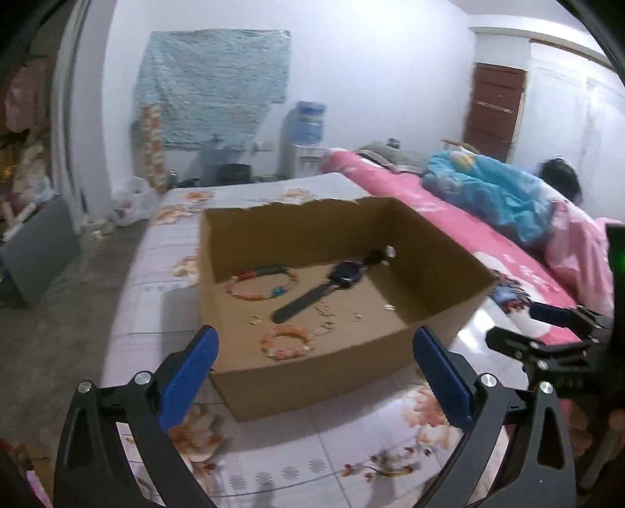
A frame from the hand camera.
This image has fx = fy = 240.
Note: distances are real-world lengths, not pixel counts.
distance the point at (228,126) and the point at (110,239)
130.4 centimeters
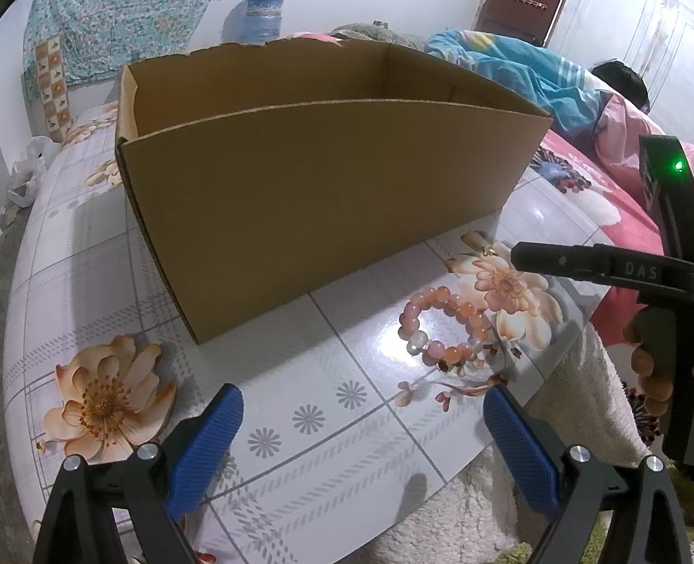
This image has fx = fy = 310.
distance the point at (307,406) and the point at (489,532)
13.8 centimeters
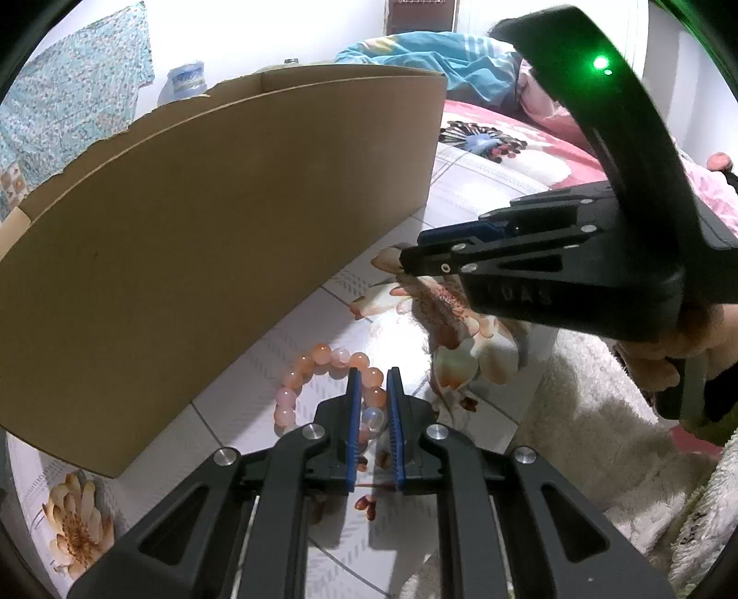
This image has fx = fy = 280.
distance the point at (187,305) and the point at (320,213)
7.2 centimeters
